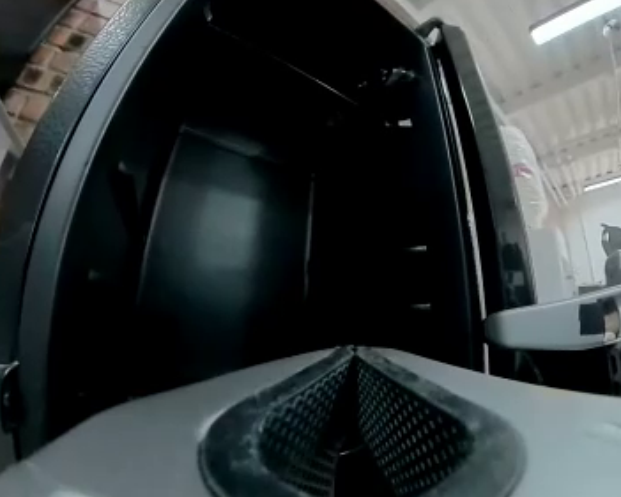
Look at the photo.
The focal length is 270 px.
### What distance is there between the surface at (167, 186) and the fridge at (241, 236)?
Roughly 14.6 cm

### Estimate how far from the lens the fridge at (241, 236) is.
Roughly 45.9 cm

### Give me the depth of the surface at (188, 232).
Roughly 41.1 cm

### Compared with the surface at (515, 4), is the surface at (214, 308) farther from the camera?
No

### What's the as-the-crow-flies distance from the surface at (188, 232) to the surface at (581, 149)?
Roughly 495.7 cm

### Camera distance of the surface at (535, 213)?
Roughly 75.3 cm

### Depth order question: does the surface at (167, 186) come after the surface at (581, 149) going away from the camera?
No

